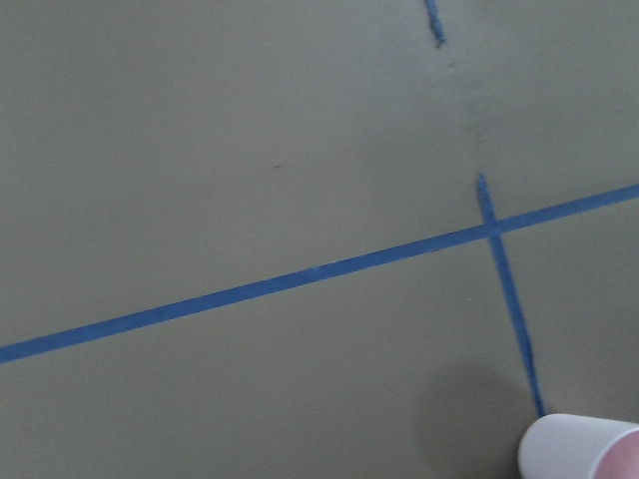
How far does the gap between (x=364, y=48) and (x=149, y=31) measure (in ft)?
0.516

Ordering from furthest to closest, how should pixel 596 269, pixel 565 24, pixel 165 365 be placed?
pixel 565 24 > pixel 596 269 > pixel 165 365

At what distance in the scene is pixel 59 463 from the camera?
0.284 meters

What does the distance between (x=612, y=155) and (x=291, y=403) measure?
0.313 meters

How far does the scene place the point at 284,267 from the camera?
320mm

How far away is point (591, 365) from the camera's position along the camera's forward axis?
34.1 centimetres

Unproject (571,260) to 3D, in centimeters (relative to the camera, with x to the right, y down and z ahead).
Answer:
(19.0, 1.4, 35.1)

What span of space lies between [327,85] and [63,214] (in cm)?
20.4

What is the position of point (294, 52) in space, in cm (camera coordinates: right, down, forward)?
(-1.9, -14.0, 34.3)

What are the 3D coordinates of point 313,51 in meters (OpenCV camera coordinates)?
(-0.005, -0.142, 0.345)

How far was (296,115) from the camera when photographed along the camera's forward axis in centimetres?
33.7

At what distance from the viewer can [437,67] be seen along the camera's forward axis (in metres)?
0.358

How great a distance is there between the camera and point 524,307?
34.0cm

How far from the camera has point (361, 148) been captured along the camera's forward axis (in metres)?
0.340

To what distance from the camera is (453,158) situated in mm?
349

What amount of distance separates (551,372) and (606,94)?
0.747 feet

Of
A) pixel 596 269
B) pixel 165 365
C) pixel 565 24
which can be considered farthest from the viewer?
pixel 565 24

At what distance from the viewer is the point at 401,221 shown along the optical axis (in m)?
0.337

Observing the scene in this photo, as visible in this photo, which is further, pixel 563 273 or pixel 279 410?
pixel 563 273

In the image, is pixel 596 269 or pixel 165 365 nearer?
pixel 165 365

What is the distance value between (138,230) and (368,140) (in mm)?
174

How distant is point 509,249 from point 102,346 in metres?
0.291

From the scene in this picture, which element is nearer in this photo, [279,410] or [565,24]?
[279,410]
